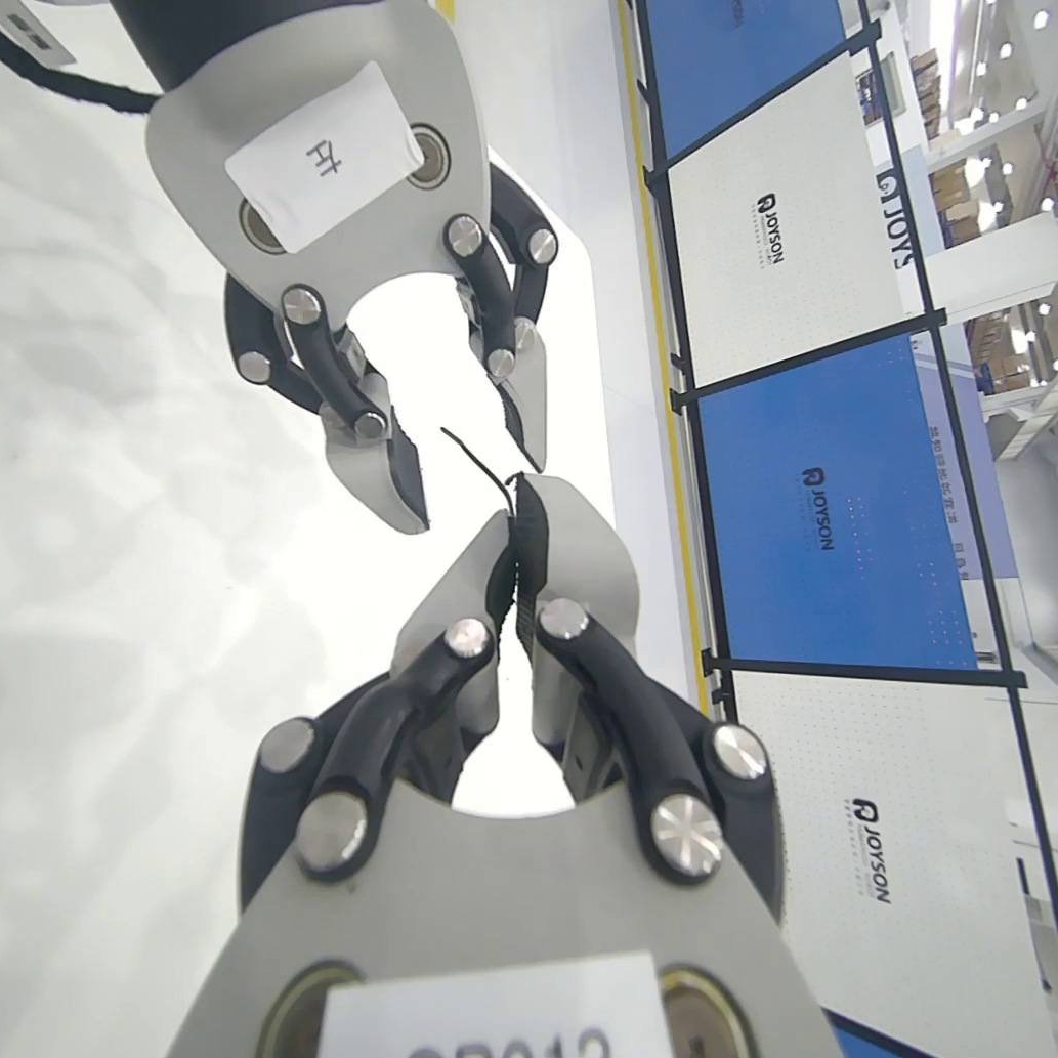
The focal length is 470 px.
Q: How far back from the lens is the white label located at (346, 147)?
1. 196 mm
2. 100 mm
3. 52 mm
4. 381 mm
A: 2
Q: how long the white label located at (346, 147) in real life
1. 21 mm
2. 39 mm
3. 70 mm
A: 2
